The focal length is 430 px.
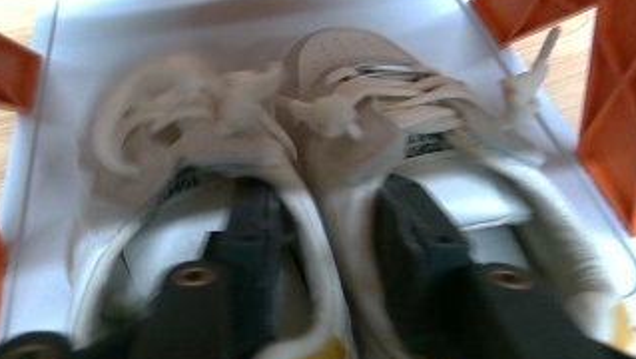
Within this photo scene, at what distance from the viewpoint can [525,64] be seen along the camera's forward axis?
22.0 cm

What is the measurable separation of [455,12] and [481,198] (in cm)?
16.7

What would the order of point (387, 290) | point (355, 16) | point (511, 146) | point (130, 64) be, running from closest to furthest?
1. point (387, 290)
2. point (511, 146)
3. point (130, 64)
4. point (355, 16)

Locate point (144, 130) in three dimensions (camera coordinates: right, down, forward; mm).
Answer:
(-42, -12, 101)

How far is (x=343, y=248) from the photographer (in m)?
0.095

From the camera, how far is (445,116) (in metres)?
0.107

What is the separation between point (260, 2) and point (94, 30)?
3.58 inches

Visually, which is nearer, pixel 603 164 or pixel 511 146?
pixel 511 146

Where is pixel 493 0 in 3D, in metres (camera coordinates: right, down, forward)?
(0.087, -0.090, 0.224)

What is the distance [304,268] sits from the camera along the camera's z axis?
92 millimetres

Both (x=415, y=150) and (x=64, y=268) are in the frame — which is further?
(x=64, y=268)

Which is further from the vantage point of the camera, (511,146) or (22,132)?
(22,132)

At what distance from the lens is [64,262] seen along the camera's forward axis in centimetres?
15.3

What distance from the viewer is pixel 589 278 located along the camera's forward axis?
103mm

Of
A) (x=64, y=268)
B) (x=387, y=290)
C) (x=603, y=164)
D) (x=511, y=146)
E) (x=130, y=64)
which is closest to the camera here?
(x=387, y=290)

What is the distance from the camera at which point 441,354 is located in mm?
78

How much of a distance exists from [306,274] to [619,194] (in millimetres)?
142

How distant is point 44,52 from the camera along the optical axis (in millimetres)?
211

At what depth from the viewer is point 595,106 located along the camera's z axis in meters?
0.175

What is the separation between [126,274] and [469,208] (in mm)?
81

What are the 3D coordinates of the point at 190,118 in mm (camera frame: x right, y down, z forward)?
(-31, -15, 102)

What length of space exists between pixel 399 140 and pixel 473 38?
0.518ft

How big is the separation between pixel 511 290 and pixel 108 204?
0.081 metres
